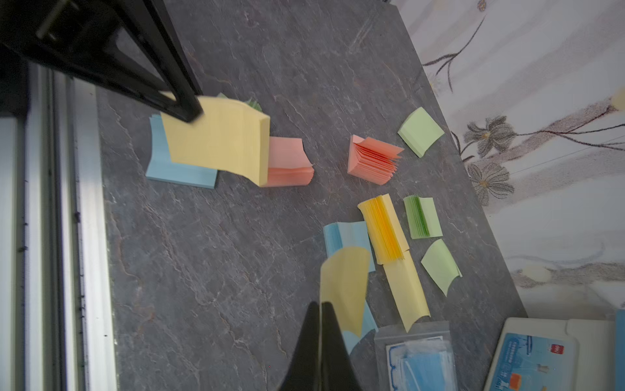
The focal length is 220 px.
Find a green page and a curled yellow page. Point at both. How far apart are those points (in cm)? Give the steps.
Green page: at (420, 132), depth ≈ 51.3 cm
Curled yellow page: at (224, 140), depth ≈ 17.7 cm
Gap across the image ≈ 32.4 cm
Depth gap = 51.3 - 17.7 = 33.6 cm
Distance = √(gap across the image² + depth gap²) = √(32.4² + 33.6²) = 46.7 cm
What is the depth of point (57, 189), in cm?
24.7
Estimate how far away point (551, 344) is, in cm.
36.7
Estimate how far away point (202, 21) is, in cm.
40.1
